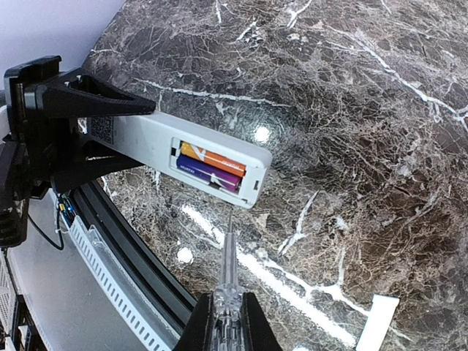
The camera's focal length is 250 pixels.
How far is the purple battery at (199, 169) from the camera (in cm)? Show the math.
Real size ~ 4.3 cm
Opposite edges: (177, 160), (237, 185)
Apparent size = sqrt((237 - 177)**2 + (185 - 160)**2) = 65 px
Distance from the camera = focal length * real size / apparent size = 250 * 4.3 / 65 = 16.5 cm
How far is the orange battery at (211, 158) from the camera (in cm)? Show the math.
Real size ~ 4.3 cm
Opposite edges: (181, 146), (244, 171)
Apparent size = sqrt((244 - 181)**2 + (171 - 146)**2) = 68 px
Distance from the camera = focal length * real size / apparent size = 250 * 4.3 / 68 = 15.8 cm
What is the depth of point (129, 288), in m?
0.317
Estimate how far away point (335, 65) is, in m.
0.244
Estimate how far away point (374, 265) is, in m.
0.196
